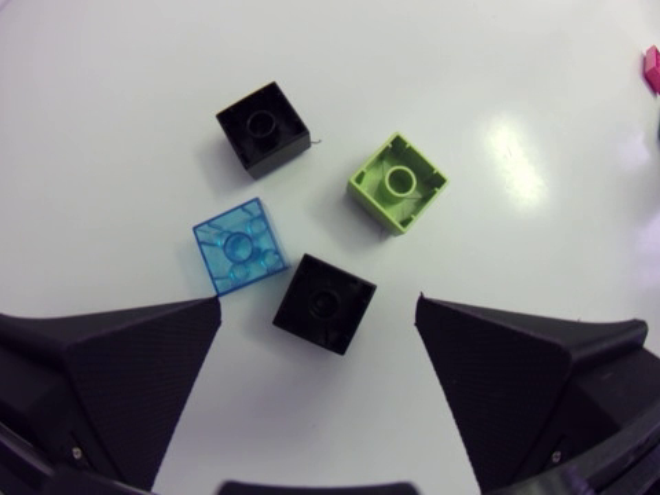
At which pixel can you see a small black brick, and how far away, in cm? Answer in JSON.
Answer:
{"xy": [323, 303], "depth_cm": 12.4}

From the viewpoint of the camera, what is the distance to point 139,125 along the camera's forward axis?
145 mm

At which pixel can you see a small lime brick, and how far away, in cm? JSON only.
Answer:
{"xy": [398, 179], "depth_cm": 13.1}

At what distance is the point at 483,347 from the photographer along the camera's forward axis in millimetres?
70

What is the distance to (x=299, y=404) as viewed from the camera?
0.460 ft

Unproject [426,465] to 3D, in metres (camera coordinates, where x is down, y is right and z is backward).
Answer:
(0.124, 0.056, -0.139)

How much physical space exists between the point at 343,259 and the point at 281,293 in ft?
0.11

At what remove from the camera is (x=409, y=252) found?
0.14m

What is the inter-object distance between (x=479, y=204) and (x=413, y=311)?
0.06 m

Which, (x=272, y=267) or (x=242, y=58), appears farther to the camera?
(x=242, y=58)

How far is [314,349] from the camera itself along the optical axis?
5.57 inches

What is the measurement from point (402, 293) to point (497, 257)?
0.05m

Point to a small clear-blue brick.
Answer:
(242,246)

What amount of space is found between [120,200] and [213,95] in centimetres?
7.8

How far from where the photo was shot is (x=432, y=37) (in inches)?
5.90

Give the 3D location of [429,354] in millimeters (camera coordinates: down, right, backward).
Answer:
(37, 35, -101)

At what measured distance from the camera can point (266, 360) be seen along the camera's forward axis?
0.14 m

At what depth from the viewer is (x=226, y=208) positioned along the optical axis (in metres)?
0.14

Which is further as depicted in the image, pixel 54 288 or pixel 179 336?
pixel 54 288

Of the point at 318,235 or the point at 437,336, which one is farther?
the point at 318,235
